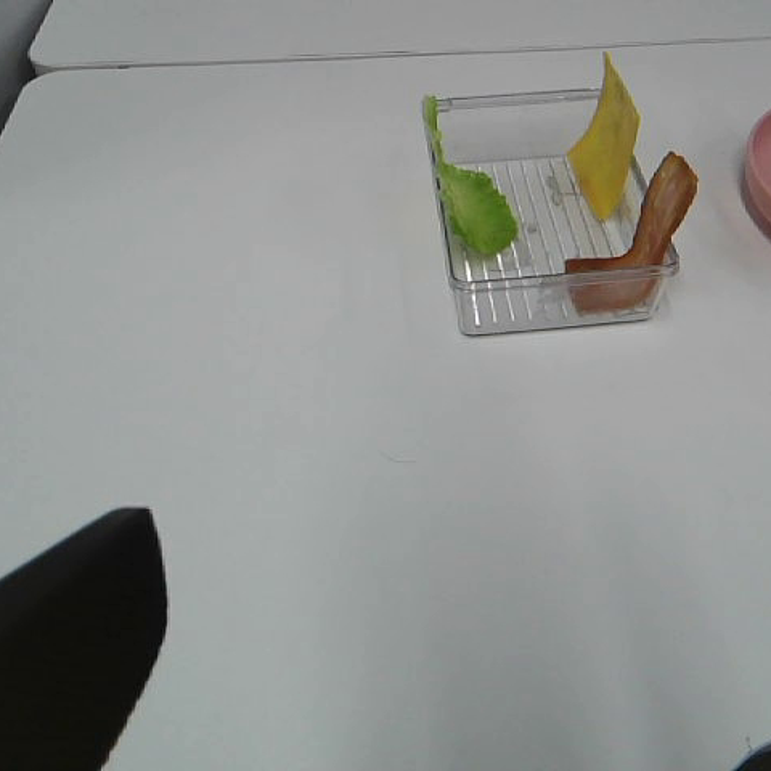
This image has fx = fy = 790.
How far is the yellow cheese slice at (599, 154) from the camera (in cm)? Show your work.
Actual span ≈ 8.6 cm
Edges: (588, 203), (618, 76)
Apparent span = √((618 - 588)² + (203 - 76)²) = 130 px
Depth = focal length × actual span / apparent span = 790 × 8.6 / 130 = 52.3 cm
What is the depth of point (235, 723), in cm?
33.3
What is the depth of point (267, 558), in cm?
38.2
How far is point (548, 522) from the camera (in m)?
0.40
